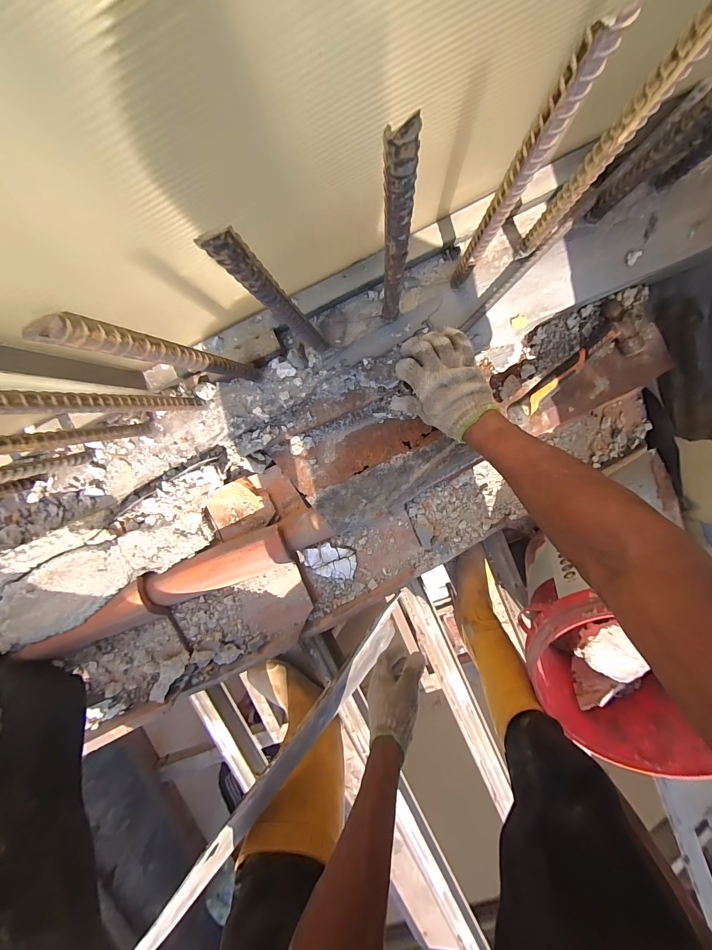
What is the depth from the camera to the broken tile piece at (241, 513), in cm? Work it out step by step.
Opposite edges: (210, 522), (268, 496)
True span parallel to the image plane ≈ 11.0 cm
Apparent span = √((268 − 210)² + (522 − 496)²) = 64 px
Focal length ≈ 330 px
Depth = focal length × true span ÷ apparent span = 330 × 11.0 ÷ 64 = 56.7 cm
